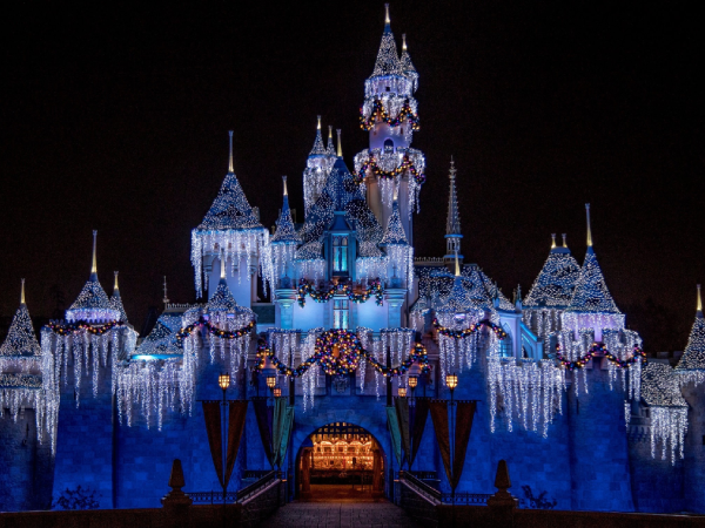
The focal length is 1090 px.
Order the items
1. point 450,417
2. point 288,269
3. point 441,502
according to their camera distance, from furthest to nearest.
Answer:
point 288,269
point 450,417
point 441,502

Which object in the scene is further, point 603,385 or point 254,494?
point 603,385

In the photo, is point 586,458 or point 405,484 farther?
point 586,458

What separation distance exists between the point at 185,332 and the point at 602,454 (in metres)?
14.9

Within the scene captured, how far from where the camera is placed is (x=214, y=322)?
37.4 meters

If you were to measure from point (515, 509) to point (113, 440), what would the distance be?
54.8 ft

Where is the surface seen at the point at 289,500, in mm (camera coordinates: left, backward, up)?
(2070, -35825, -7792)

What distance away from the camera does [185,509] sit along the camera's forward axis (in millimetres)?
25738

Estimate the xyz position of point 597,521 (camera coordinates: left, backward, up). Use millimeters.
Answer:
(-5677, -25493, -5982)

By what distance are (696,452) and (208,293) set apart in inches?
769

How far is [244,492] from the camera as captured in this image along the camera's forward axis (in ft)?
96.0

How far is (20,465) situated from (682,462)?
24813mm

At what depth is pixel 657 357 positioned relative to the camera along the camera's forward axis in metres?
45.7

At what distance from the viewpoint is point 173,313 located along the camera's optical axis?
43.3m

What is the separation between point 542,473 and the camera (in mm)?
37874

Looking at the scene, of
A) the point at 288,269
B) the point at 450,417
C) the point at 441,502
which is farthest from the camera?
the point at 288,269

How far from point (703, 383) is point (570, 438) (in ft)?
21.8

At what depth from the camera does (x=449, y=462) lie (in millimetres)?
30988

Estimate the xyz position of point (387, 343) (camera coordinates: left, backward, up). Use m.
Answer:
(-1.20, -37.75, -2.74)

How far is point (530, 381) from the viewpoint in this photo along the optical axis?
38017 millimetres

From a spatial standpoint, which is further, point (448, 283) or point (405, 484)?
point (448, 283)

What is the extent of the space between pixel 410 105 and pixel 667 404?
1535cm

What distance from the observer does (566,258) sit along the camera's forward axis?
4417 cm
